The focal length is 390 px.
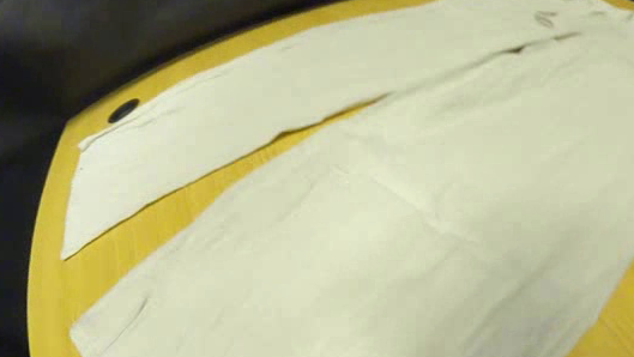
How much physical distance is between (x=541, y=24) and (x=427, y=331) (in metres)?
0.50

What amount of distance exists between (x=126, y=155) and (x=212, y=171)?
15.5 centimetres

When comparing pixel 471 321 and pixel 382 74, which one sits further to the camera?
pixel 382 74

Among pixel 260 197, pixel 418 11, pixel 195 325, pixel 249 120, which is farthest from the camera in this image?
pixel 418 11

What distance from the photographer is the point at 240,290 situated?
232 millimetres

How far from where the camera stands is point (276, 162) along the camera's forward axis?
32.1 centimetres

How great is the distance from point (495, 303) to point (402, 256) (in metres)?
0.06

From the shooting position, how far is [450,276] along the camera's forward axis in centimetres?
19.5

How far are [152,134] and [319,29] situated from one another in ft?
0.90

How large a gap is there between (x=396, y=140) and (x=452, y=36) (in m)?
0.25

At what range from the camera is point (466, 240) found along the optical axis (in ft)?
0.69

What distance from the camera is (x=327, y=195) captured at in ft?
0.89

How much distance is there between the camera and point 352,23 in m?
0.52

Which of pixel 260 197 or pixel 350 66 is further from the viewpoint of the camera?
pixel 350 66

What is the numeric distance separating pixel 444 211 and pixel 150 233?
0.24m

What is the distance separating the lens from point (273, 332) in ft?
0.66

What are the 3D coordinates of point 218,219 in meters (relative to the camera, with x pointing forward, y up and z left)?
(0.288, -0.032, 0.076)

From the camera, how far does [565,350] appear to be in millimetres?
144

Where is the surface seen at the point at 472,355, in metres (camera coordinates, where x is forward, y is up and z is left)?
(0.158, -0.098, -0.073)

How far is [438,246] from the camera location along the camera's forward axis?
212 mm

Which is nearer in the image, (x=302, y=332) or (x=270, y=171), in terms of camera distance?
(x=302, y=332)

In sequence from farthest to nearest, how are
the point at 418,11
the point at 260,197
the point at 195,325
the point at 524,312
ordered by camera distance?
the point at 418,11, the point at 260,197, the point at 195,325, the point at 524,312

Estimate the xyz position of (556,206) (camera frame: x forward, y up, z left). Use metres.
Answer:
(0.209, -0.015, -0.151)
